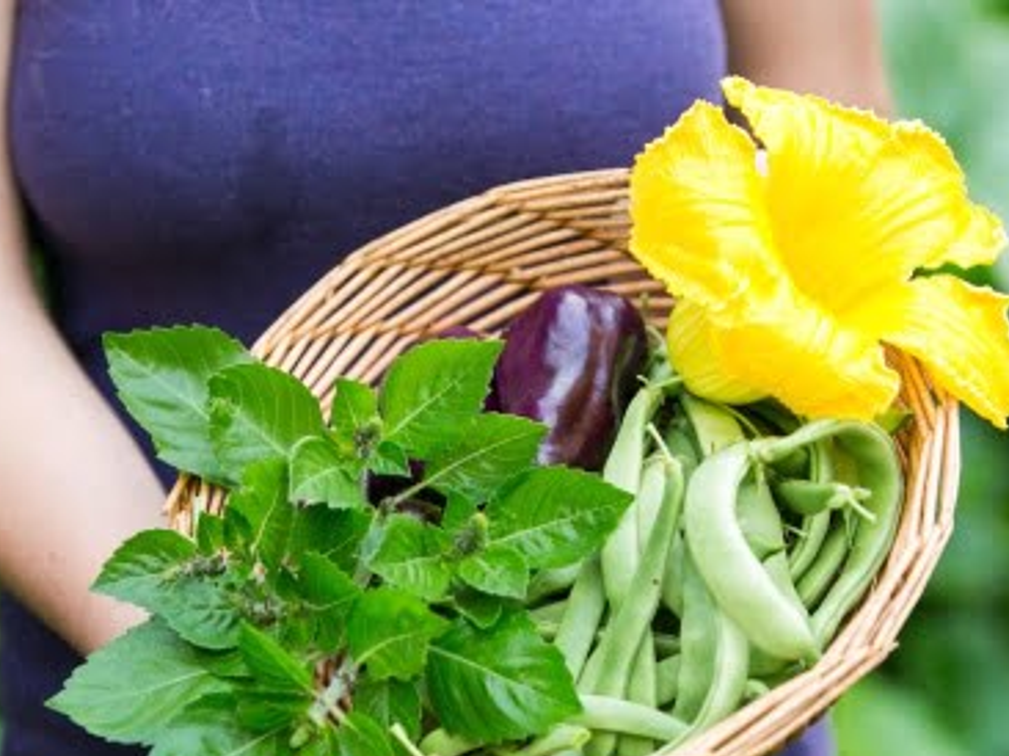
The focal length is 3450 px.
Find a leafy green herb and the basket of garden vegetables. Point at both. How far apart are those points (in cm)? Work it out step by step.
Leafy green herb: at (332, 572), depth ~ 126.5 cm
Basket of garden vegetables: at (563, 486), depth ~ 131.3 cm
Gap in the image plane ~ 9.1 cm
Depth gap = 131.3 - 126.5 = 4.8 cm
Straight-line distance = sqrt(gap in the image plane**2 + depth gap**2) = sqrt(9.1**2 + 4.8**2) = 10.3 cm
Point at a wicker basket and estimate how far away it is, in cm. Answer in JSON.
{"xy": [486, 296], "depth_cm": 149.4}
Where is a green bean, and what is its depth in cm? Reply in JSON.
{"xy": [635, 605], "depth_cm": 134.5}
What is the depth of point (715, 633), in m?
1.339
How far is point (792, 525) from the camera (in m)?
1.408
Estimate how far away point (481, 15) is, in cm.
145.7
